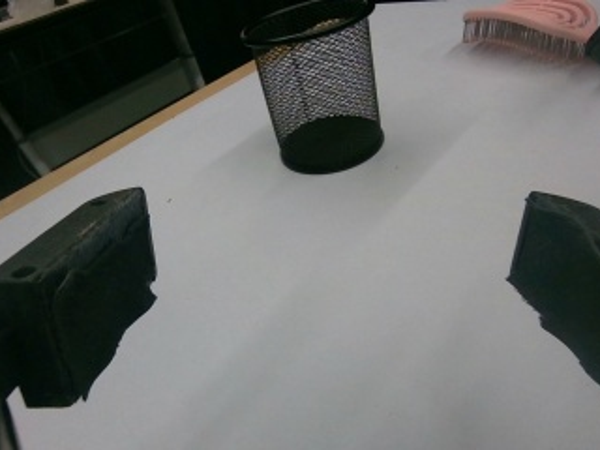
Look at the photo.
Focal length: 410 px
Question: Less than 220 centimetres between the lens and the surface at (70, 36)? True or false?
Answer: True.

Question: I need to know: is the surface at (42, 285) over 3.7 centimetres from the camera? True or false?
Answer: True.

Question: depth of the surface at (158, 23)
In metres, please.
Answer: 1.743 metres.

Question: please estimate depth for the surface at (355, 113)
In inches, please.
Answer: 11.0 inches.

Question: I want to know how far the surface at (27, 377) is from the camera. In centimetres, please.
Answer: 7.0 centimetres.

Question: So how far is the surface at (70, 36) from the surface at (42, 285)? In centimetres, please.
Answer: 186.2 centimetres.

